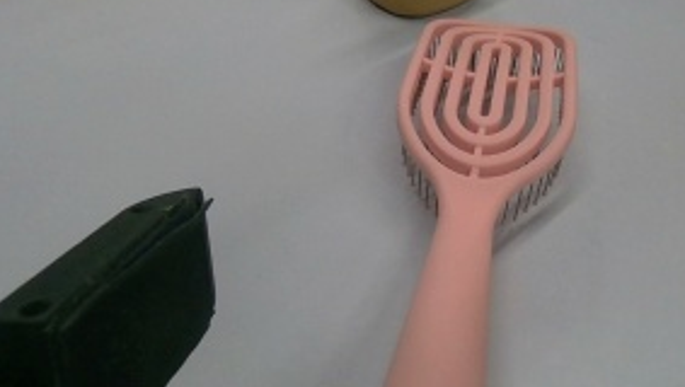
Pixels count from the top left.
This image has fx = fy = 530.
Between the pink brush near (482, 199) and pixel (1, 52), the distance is 26.3 centimetres.
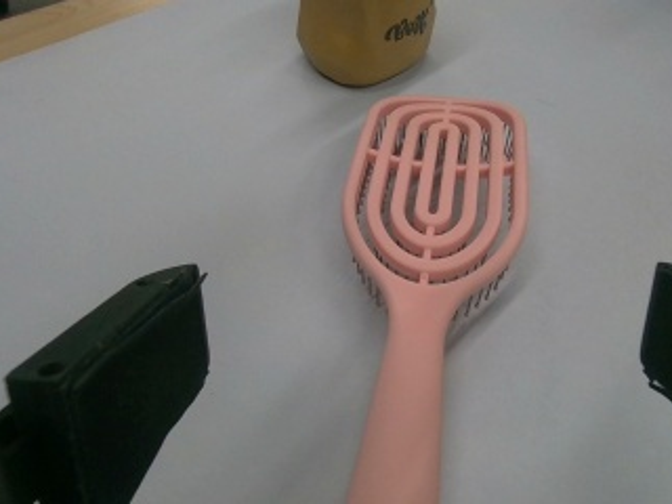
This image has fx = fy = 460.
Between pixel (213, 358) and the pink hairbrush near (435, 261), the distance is 9.2 centimetres.
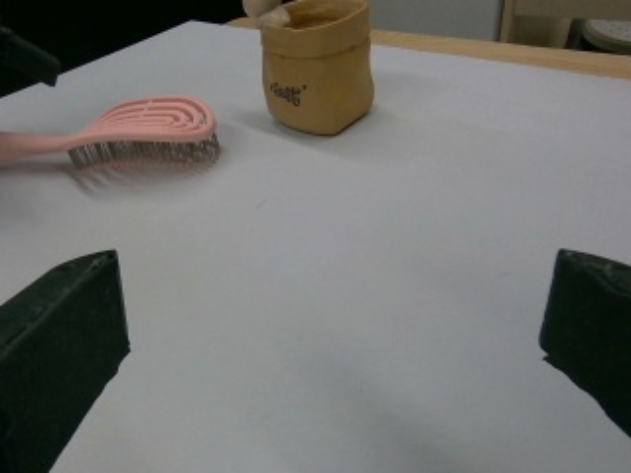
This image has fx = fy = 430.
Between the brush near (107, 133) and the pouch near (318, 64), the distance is 15.8 centimetres.
